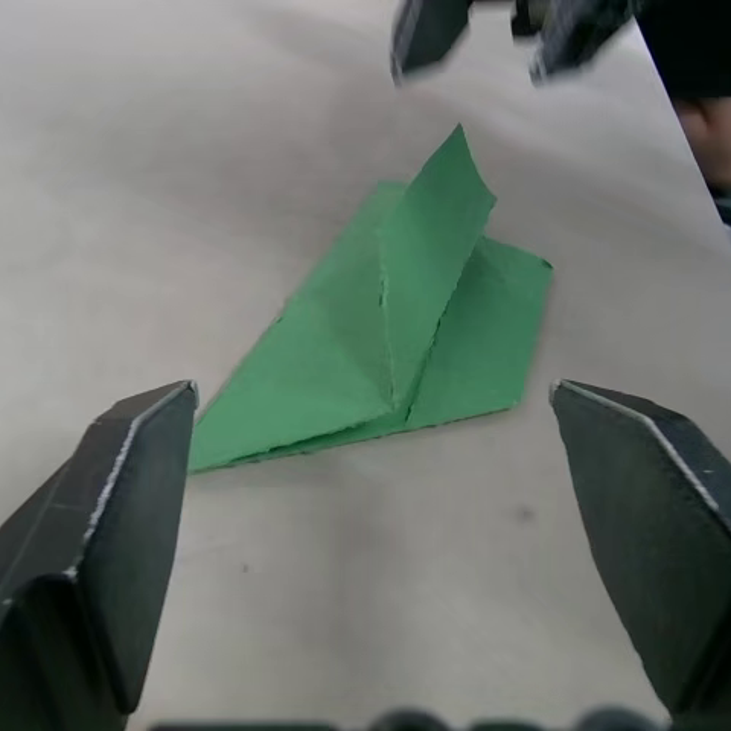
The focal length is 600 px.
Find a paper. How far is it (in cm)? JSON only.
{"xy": [408, 334], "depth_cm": 16.6}
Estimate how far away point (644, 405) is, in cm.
8.2
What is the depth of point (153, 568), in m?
0.075
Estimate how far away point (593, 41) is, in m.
0.198
